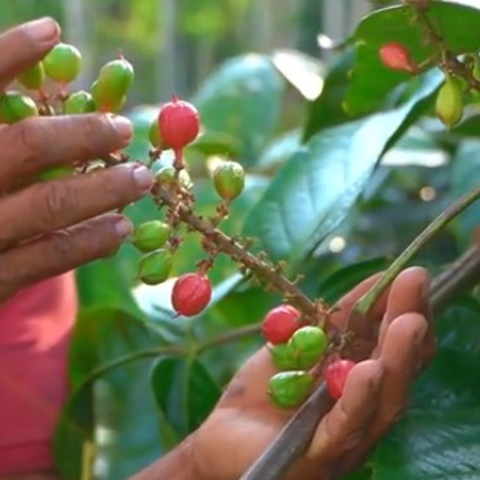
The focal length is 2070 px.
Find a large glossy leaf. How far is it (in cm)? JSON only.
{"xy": [324, 182], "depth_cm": 109.7}
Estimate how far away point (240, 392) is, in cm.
98.6
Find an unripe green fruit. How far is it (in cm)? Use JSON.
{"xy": [113, 85], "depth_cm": 85.5}
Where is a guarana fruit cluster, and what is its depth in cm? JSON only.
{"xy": [164, 233], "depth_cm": 85.8}
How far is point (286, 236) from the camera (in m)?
1.10
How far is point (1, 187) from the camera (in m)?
0.90
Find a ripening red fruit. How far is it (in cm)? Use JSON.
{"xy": [178, 123], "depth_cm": 86.0}
